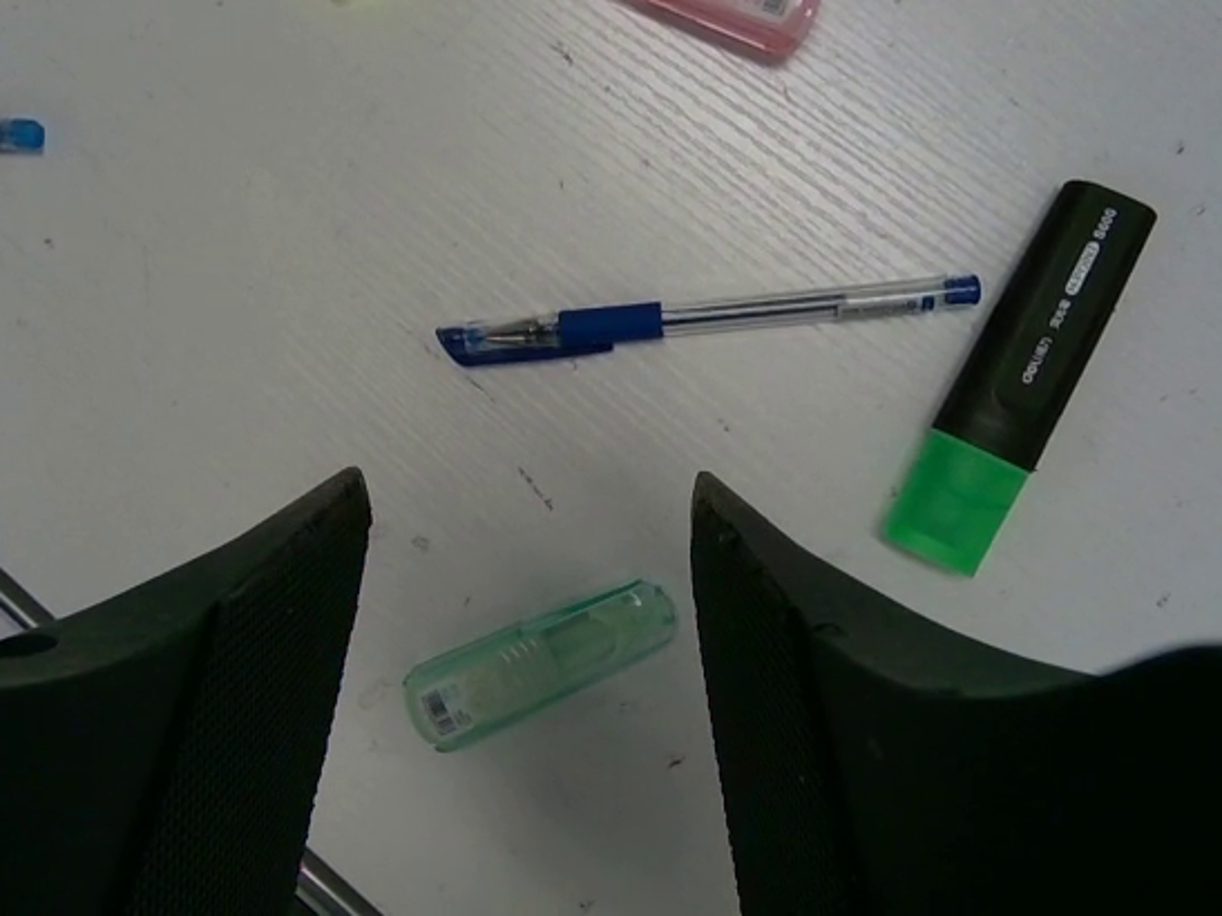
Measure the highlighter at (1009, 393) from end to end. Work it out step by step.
Actual size ~ 10.4 cm
Endpoints: (927, 559), (1111, 191)
Size in the image = sqrt((1111 - 927)**2 + (559 - 191)**2) = 411 px
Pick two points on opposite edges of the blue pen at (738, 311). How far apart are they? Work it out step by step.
Actual size ~ 14.7 cm
Endpoints: (445, 349), (979, 281)
Size in the image = sqrt((979 - 445)**2 + (349 - 281)**2) = 538 px
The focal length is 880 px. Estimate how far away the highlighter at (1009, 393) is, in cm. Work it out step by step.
Distance from the camera = focal length * actual size / size in the image = 880 * 10.4 / 411 = 22.3 cm
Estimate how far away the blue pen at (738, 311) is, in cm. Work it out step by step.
Distance from the camera = focal length * actual size / size in the image = 880 * 14.7 / 538 = 24.0 cm
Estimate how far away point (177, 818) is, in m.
0.076
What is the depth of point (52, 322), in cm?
28.5
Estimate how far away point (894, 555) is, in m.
0.244
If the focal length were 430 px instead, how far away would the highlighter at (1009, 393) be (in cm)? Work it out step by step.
Distance from the camera = focal length * actual size / size in the image = 430 * 10.4 / 411 = 10.9 cm
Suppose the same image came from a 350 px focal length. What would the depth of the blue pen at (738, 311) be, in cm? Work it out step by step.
Distance from the camera = focal length * actual size / size in the image = 350 * 14.7 / 538 = 9.6 cm
